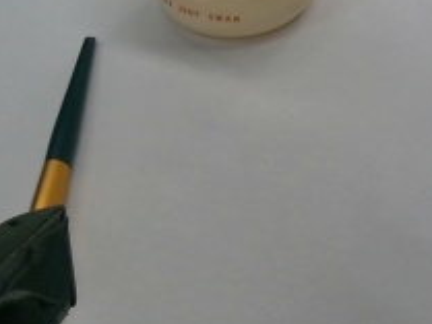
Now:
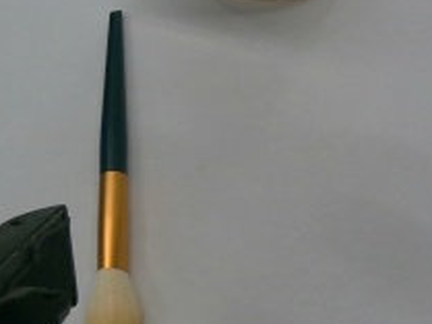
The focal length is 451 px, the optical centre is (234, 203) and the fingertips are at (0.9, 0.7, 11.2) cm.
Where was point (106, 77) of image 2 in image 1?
[69, 86]
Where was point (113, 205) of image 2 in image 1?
[49, 192]
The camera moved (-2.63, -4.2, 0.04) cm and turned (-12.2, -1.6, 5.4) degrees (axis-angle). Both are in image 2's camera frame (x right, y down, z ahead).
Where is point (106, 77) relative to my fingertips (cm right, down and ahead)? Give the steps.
In image 1: (69, 86)
Lens distortion: small
Corrected for the turn = (69, 86) rotated by (12.2, 1.6, -5.4) degrees = (55, -5)
Disparity in y = -5 - 77 = -82 px
Pixels from centre = -5 - 203 = -208 px
Depth = (focal length * move down - pixels from centre * move ahead) / disparity = (451 * (-4.2) - (-208) * 0.04) / (-82) = (-1894.2 - (-8.32)) / (-82) = -1885.88 / (-82) = 23.0 cm
Right of the camera = (x - centre x) * depth / focal length = (106 - 234) * 23.0 / 451 = -6.5 cm
Down from the camera = (y - centre y) * depth / focal length = (77 - 203) * 23.0 / 451 = -6.4 cm
Offset = (right, down, depth) - fingertips = (-6.5, -6.4, 23.0) - (0.9, 0.7, 11.2) = (-7.4, -7.1, 11.8) cm
Between the fingers? no
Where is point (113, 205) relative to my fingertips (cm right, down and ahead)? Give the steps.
In image 1: (49, 192)
Lens distortion: small
Corrected for the turn = (49, 192) rotated by (12.2, 1.6, -5.4) degrees = (55, 112)
Disparity in y = 112 - 205 = -93 px
Pixels from centre = 112 - 203 = -91 px
Depth = (focal length * move down - pixels from centre * move ahead) / disparity = (451 * (-4.2) - (-91) * 0.04) / (-93) = (-1894.2 - (-3.64)) / (-93) = -1890.56 / (-93) = 20.3 cm
Right of the camera = (x - centre x) * depth / focal length = (113 - 234) * 20.3 / 451 = -5.4 cm
Down from the camera = (y - centre y) * depth / focal length = (205 - 203) * 20.3 / 451 = 0.1 cm
Offset = (right, down, depth) - fingertips = (-5.4, 0.1, 20.3) - (0.9, 0.7, 11.2) = (-6.3, -0.6, 9.1) cm
Between the fingers? no
